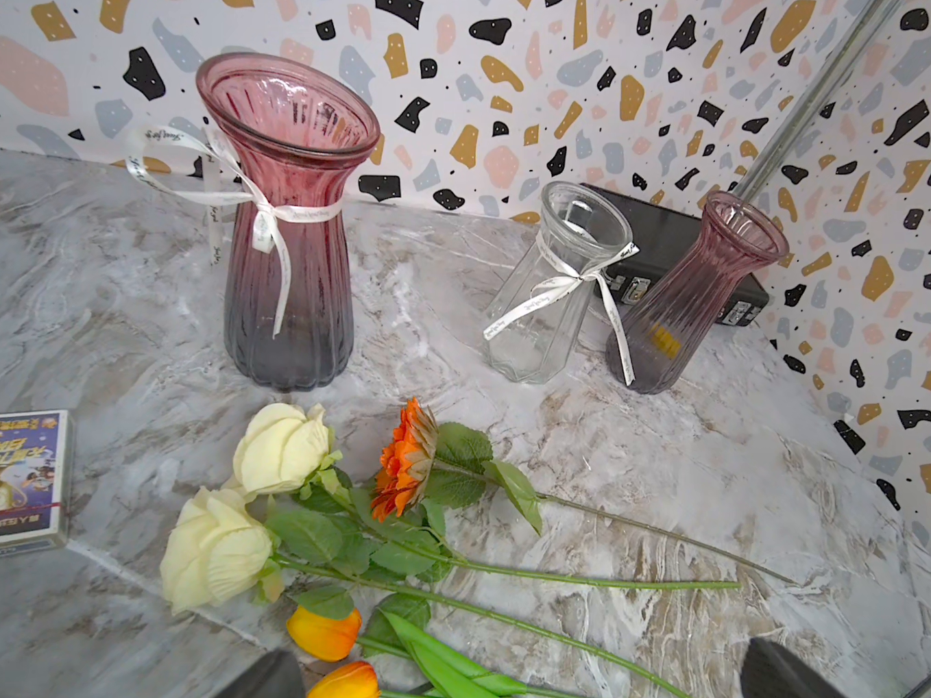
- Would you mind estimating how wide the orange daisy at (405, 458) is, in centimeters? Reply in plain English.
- The width of the orange daisy at (405, 458) is 3.8 centimeters.
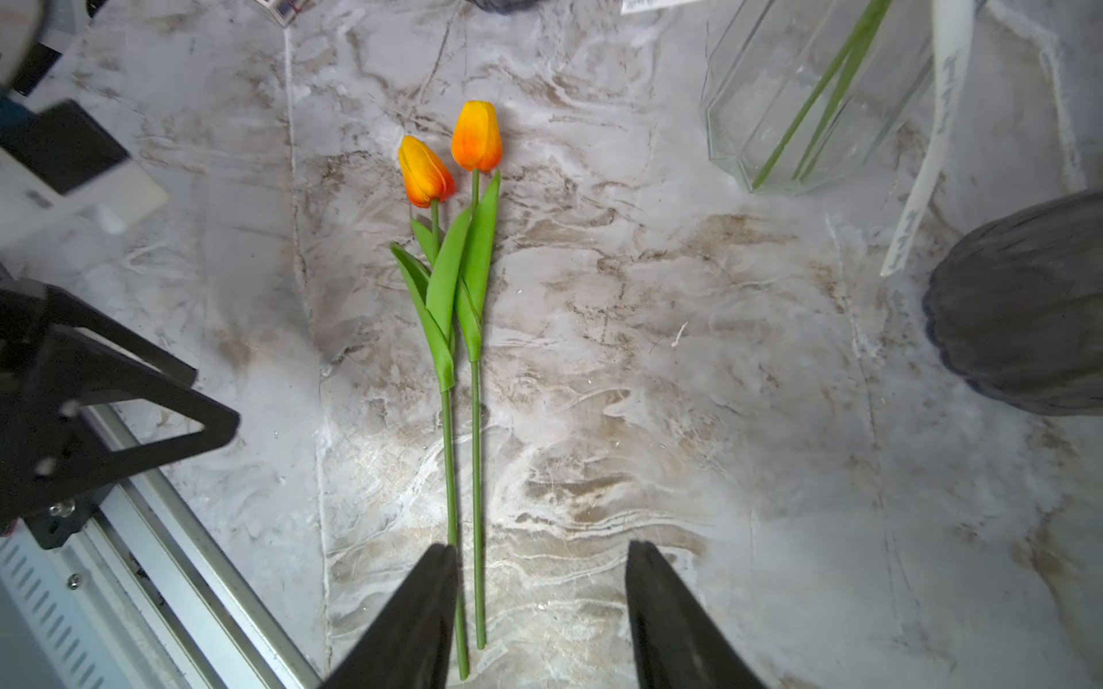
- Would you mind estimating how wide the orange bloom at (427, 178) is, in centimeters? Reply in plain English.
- The width of the orange bloom at (427, 178) is 2.8 centimeters.
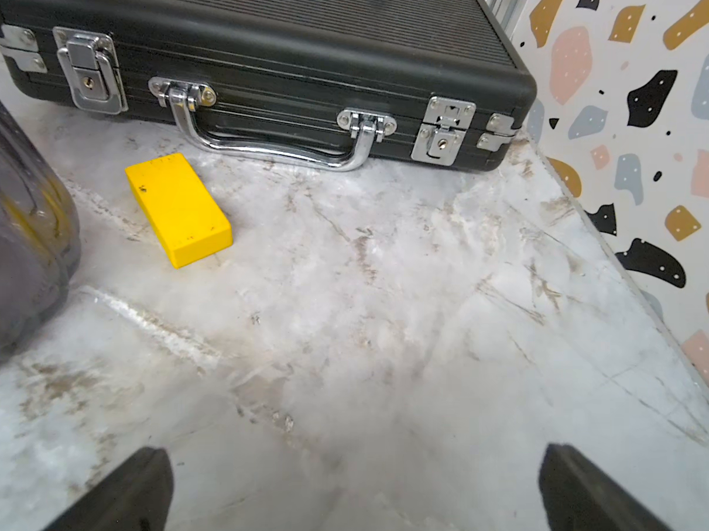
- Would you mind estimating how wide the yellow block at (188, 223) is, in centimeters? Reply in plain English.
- The width of the yellow block at (188, 223) is 3.0 centimeters.
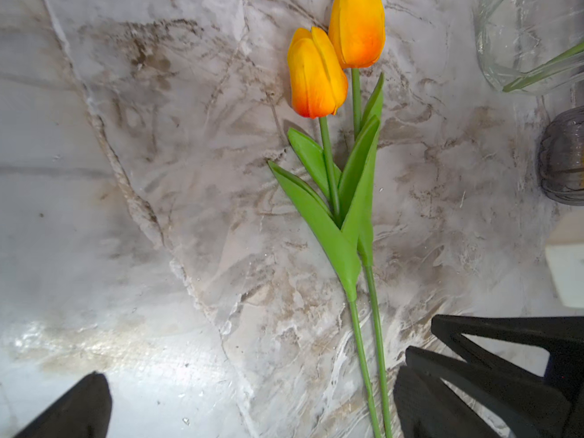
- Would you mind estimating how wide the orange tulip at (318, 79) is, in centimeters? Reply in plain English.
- The width of the orange tulip at (318, 79) is 2.9 centimeters.
